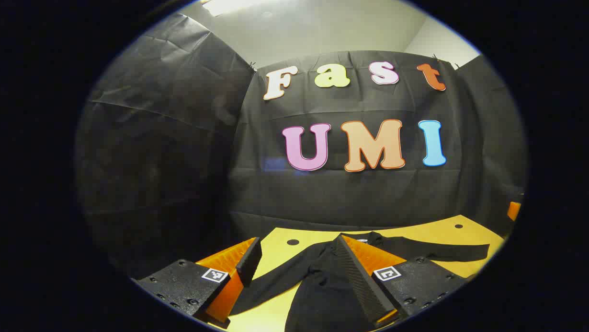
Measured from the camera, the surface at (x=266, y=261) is 40.9 cm away.
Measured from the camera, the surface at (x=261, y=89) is 98.3 cm away.
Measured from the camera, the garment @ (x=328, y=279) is 29.5 cm away.
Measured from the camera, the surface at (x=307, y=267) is 36.2 cm away.
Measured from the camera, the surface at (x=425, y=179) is 55.3 cm away.
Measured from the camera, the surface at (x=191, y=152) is 59.6 cm away.
